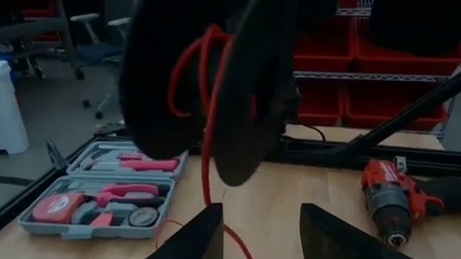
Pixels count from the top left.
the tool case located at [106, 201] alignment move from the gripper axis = 21 centimeters to the left and 16 centimeters down
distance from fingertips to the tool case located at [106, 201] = 42 centimeters
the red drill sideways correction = 22 centimeters to the right
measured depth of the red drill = 43 centimeters
